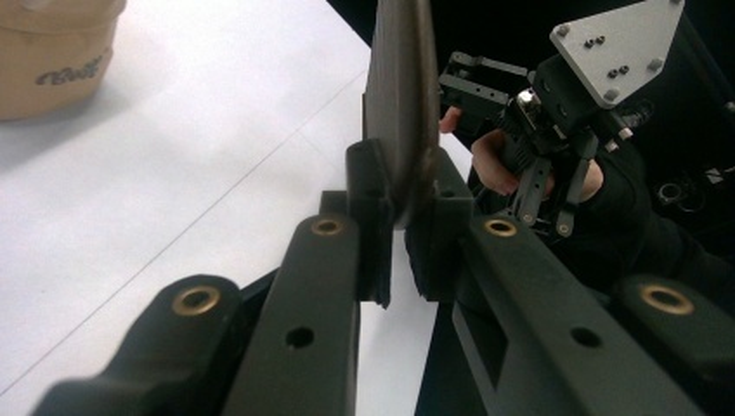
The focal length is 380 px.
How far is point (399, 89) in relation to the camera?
7.8 cm

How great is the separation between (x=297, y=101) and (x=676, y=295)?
33.4cm

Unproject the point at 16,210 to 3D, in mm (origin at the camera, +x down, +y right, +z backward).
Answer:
(1, -165, -175)

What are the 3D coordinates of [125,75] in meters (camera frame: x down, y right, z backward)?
(-0.088, -0.160, -0.247)

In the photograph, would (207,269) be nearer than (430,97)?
No

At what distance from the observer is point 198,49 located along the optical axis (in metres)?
0.30

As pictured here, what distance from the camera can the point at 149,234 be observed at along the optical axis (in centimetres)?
20.9

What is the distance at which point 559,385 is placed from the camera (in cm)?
4.9

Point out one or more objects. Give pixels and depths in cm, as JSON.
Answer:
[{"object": "cup", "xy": [52, 52], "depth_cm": 17.1}]

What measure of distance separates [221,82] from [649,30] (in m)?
0.29

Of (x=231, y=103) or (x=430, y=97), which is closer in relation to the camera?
(x=430, y=97)

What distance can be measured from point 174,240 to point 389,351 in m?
0.17

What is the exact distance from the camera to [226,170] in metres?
0.26

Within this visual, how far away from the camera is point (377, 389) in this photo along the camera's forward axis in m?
0.26

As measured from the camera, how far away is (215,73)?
0.30 metres

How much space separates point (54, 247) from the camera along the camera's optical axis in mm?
178

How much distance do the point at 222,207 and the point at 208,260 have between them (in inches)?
1.57

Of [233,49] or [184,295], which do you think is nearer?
[184,295]
